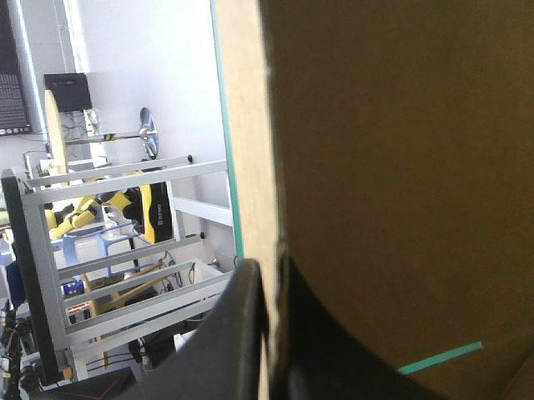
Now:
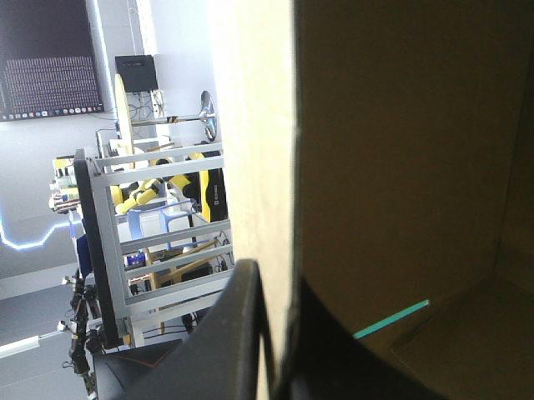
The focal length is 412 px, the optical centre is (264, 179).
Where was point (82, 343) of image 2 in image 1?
[15, 382]
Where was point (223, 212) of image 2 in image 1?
[167, 232]
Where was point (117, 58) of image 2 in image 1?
[46, 76]
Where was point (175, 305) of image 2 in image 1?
[119, 332]
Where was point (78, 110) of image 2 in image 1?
[2, 131]
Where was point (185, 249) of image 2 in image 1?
[127, 275]
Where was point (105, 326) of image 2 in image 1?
[43, 359]
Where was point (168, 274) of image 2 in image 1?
[110, 302]
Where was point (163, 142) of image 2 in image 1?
[99, 163]
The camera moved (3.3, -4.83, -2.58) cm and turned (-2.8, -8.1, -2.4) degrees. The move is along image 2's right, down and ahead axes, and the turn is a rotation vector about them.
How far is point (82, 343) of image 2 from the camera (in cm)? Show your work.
Match in image 1: (15, 382)
Lens distortion: small
Without the rotation = (15, 382) rotated by (2.8, 8.1, 2.4) degrees = (86, 336)
Shift in y = 336 − 343 = -7 px, too small to triangulate
Depth by eye ≈ 226.0 cm
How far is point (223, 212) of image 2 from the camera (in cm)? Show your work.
Match in image 1: (167, 232)
Lens distortion: small
Without the rotation = (167, 232) rotated by (2.8, 8.1, 2.4) degrees = (226, 208)
Shift in y = 208 − 212 = -4 px, too small to triangulate
Depth by eye ≈ 364.0 cm
